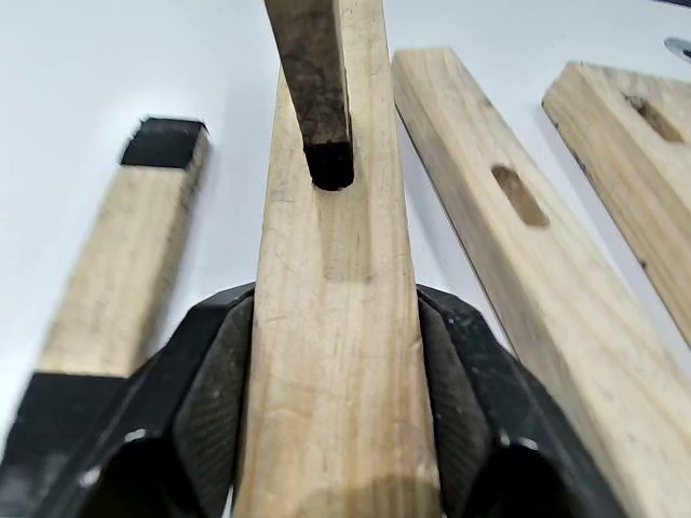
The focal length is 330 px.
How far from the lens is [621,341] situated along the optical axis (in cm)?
8.8

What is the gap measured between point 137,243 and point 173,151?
42 mm

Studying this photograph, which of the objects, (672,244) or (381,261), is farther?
(672,244)

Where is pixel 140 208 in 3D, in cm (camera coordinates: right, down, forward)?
(-6.7, -2.2, 10.8)

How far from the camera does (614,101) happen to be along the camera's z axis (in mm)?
157

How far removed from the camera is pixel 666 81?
0.181m

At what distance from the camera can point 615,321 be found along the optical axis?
3.62 inches

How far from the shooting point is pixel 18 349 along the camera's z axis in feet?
0.308

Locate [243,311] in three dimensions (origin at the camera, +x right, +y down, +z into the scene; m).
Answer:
(-0.024, 0.009, 0.079)

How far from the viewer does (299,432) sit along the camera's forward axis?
0.225 ft

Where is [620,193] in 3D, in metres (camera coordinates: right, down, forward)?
(0.122, -0.036, 0.145)

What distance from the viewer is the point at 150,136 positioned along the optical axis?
126mm

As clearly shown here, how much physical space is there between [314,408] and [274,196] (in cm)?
6.1

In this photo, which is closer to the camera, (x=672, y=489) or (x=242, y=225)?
(x=672, y=489)

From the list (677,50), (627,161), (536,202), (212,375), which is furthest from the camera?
(677,50)

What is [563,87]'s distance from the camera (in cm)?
17.9

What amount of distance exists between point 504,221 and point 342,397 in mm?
79

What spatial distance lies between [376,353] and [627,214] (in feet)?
0.458

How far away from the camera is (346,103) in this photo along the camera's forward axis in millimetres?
76

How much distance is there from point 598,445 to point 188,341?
9.6cm

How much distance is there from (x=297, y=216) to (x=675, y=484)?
110mm

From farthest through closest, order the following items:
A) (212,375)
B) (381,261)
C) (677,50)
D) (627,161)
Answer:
(677,50) > (627,161) > (381,261) > (212,375)

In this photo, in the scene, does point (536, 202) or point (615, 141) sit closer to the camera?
point (536, 202)
